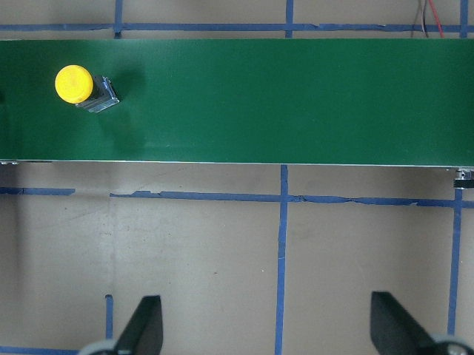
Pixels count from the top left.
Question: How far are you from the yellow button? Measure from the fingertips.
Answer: 0.311 m

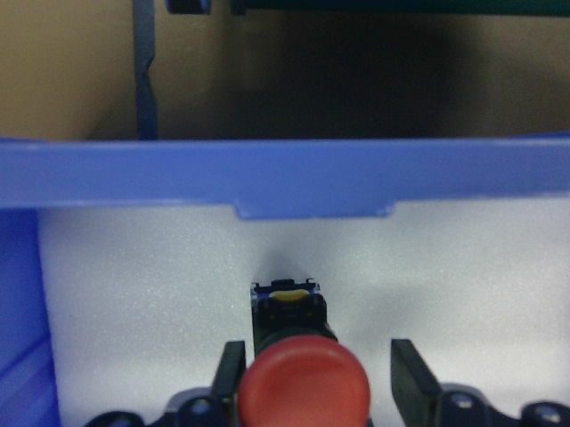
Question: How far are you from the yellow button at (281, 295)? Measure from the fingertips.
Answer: 0.030 m

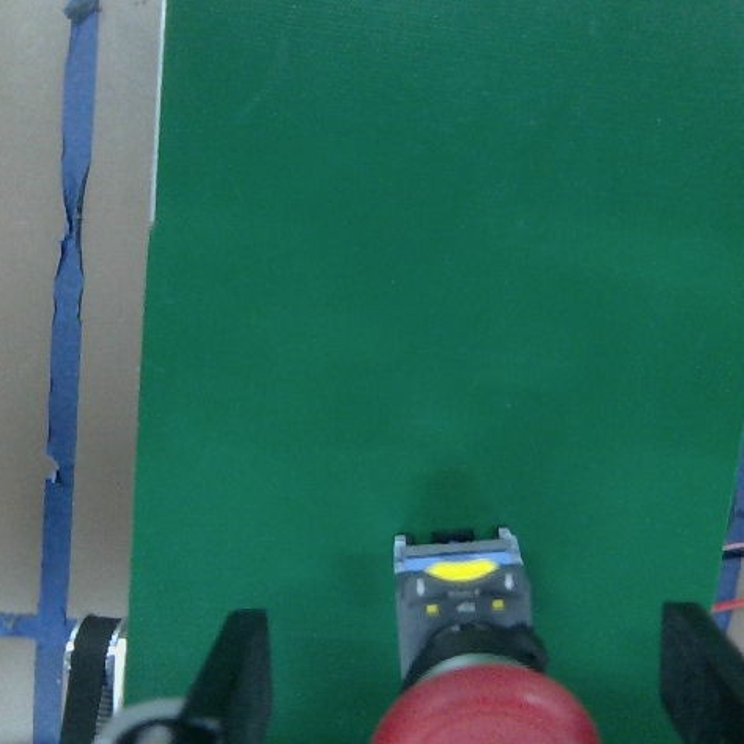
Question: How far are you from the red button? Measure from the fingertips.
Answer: 0.024 m

